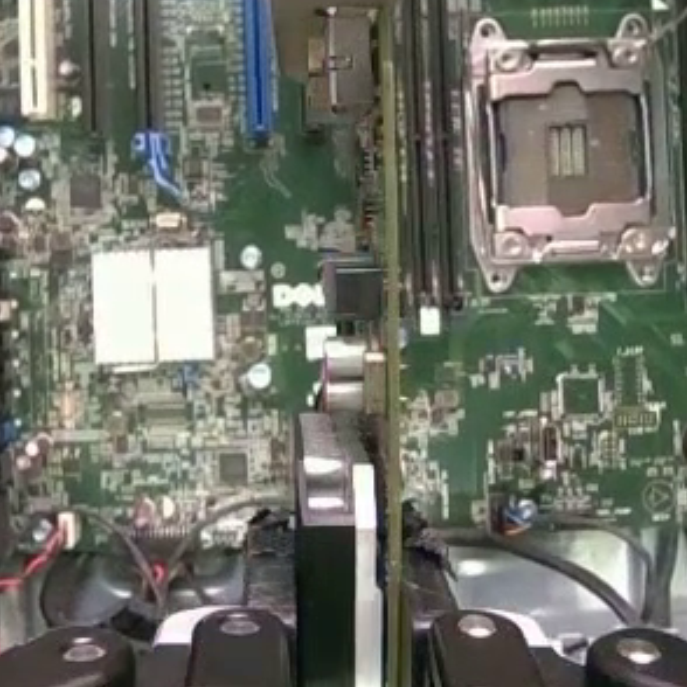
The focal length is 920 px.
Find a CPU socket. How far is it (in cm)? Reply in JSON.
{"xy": [566, 148], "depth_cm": 34.6}
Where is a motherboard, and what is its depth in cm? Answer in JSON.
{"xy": [587, 47], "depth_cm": 34.5}
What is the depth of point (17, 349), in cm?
34.7
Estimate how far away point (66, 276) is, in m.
0.347
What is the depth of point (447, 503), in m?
0.348
